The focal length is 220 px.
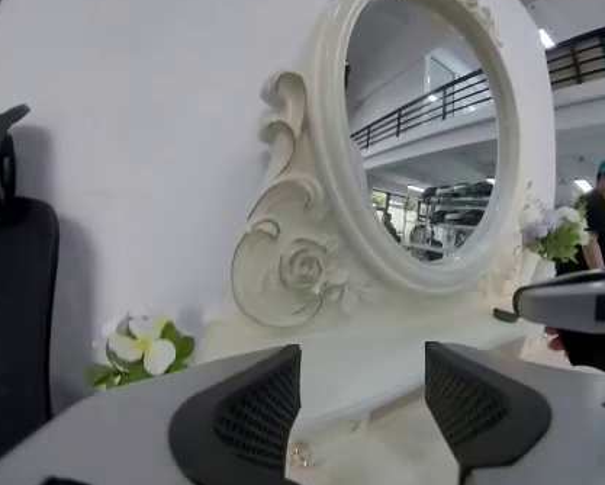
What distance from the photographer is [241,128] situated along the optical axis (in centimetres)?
31.7

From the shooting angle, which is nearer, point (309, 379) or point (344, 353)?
point (309, 379)

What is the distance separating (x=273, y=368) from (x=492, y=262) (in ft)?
1.640

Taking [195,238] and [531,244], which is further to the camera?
[531,244]

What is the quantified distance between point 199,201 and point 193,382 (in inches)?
12.03

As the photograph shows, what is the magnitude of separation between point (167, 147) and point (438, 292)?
50.0 cm

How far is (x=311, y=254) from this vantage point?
25.8 centimetres

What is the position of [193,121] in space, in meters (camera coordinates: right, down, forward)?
(-0.175, -0.181, 0.309)

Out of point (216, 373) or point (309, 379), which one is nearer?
point (216, 373)

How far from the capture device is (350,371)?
0.725 feet

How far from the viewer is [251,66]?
29.9 centimetres

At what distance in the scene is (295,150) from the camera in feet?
0.820

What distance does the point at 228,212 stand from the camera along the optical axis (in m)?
0.333

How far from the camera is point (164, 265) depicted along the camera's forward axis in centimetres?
33.1

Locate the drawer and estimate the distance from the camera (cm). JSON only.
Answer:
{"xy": [361, 414], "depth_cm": 16.5}

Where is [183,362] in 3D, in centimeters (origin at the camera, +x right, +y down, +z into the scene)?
(-12.0, 11.4, 19.6)

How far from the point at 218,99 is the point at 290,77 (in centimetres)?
14.6

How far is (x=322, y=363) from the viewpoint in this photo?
0.796 ft
